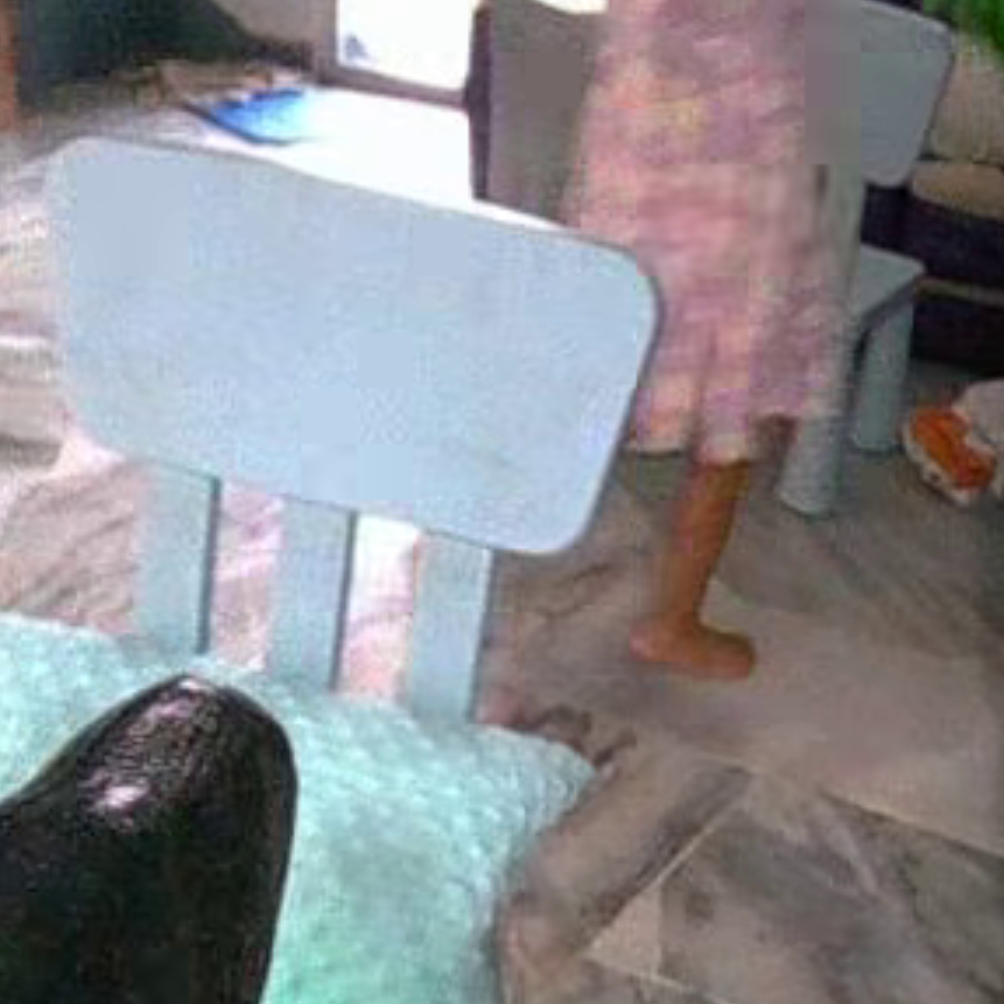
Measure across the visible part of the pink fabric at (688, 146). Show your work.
True size ≈ 18.9 cm
Opposite edges: (583, 157), (802, 136)
Size in pixels = √((802 − 583)² + (157 − 136)²) = 220 px
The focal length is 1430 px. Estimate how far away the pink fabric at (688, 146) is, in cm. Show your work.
Depth = focal length × true size ÷ size in pixels = 1430 × 18.9 ÷ 220 = 122.8 cm
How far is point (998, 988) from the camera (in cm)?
123.0
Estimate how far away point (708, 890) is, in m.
1.276
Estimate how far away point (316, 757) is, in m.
0.789
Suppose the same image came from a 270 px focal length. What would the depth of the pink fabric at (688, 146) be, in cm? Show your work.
Depth = focal length × true size ÷ size in pixels = 270 × 18.9 ÷ 220 = 23.2 cm
